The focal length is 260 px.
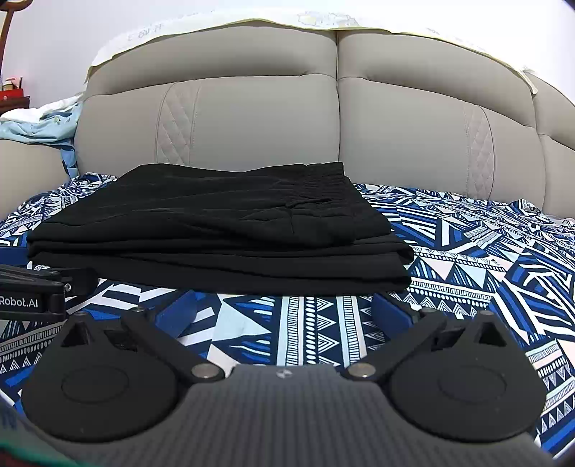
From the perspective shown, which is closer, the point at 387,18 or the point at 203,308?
the point at 203,308

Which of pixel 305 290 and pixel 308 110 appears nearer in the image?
pixel 305 290

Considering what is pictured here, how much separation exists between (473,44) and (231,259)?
2.515ft

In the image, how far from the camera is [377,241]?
0.588 feet

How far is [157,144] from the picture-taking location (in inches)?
18.41

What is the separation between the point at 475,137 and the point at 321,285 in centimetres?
52.6

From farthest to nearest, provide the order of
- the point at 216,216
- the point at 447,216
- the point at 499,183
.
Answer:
the point at 499,183, the point at 447,216, the point at 216,216

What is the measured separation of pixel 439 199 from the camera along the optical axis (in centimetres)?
38.9

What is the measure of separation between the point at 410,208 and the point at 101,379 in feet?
1.050

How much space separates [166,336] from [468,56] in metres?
0.745

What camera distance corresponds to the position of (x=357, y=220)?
7.24 inches

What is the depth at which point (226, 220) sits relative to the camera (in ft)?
0.543

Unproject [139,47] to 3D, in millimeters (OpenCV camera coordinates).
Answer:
(-344, -427, 463)

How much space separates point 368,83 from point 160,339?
56.5 cm

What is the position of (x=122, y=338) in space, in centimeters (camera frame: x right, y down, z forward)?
(-5.4, 3.7, 7.3)

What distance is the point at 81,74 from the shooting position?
2.224 ft

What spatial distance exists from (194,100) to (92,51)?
0.715 meters

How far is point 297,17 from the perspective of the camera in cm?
46.4

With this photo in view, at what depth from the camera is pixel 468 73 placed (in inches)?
17.27

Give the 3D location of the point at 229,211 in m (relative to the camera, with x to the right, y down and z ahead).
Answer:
(-0.040, -0.013, 0.195)

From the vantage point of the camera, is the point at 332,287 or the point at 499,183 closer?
the point at 332,287

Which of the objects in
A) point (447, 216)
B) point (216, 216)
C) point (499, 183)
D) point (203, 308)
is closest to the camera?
point (203, 308)

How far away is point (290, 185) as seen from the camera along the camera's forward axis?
0.852 feet
